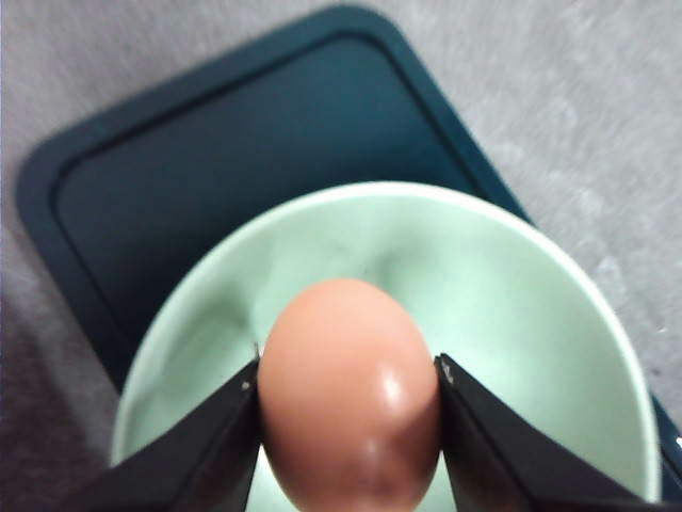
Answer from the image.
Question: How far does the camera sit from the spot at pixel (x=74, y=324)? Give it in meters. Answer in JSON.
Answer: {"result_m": 0.171}

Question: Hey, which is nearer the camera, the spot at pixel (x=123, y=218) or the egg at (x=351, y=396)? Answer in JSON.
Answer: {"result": "egg at (x=351, y=396)"}

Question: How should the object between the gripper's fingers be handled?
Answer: Gently, with light pressure.

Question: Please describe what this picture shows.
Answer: A gripper with two dark fingers is positioned around a brown, egg-shaped object above a pale green bowl, with a dark tray beneath it on a grey surface.

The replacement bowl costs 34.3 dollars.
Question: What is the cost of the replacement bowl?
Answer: The replacement bowl costs 34.3 dollars.

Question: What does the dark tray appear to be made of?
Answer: Possibly plastic.

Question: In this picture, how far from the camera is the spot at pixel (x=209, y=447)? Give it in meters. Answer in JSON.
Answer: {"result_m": 0.084}

